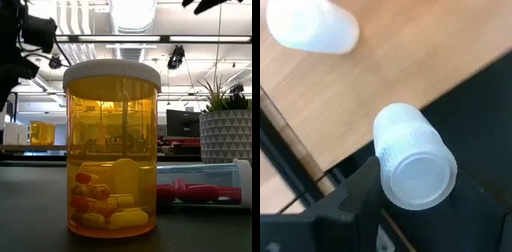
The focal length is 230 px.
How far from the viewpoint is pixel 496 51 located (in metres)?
0.153

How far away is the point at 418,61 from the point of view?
0.554 feet

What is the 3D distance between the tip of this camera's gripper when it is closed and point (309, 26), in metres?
0.094

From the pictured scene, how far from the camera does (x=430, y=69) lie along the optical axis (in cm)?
16.8

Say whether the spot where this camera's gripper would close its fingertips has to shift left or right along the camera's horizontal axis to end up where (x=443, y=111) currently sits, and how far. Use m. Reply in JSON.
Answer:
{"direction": "right", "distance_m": 0.041}

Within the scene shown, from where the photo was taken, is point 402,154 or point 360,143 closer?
point 402,154

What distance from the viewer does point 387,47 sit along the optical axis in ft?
0.565

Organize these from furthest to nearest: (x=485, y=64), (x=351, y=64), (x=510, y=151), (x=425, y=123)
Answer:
(x=510, y=151)
(x=351, y=64)
(x=485, y=64)
(x=425, y=123)

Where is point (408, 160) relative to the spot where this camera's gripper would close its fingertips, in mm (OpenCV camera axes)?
(-6, -7, -23)

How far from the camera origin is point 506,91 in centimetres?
19.8

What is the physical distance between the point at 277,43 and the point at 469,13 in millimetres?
155

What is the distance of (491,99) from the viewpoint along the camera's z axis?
0.667 feet

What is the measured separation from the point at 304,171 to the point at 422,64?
0.192m

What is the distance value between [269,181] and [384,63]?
23.4cm

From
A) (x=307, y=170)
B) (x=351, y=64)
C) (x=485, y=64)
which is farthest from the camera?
(x=307, y=170)

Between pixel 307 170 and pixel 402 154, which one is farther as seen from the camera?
pixel 307 170

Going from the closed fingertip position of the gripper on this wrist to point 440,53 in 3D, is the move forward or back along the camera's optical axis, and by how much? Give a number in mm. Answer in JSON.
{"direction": "forward", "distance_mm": 54}

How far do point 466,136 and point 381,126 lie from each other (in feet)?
0.405

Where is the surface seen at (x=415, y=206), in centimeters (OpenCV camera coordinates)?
(1.2, 3.3, 9.1)

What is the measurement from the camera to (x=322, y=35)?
132 millimetres

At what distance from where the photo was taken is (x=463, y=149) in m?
0.222

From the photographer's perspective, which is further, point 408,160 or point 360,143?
point 360,143

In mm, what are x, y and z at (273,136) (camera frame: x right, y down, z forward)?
(-132, 13, 271)

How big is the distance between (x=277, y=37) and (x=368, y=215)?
0.112m

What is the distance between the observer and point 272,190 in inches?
12.08

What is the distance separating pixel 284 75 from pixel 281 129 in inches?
3.78

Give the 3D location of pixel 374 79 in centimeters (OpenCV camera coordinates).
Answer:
(-0.9, -3.7, 18.2)
